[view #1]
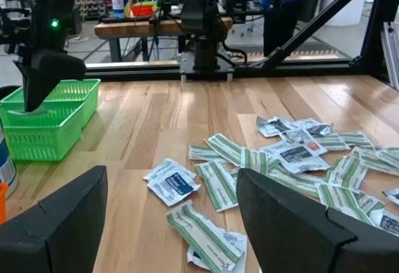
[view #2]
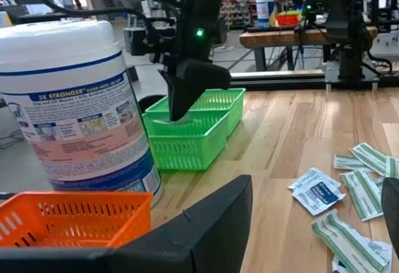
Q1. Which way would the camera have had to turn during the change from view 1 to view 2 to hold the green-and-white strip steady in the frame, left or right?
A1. right

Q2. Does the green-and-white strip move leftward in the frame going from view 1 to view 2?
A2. no

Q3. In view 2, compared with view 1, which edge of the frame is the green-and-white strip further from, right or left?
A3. left

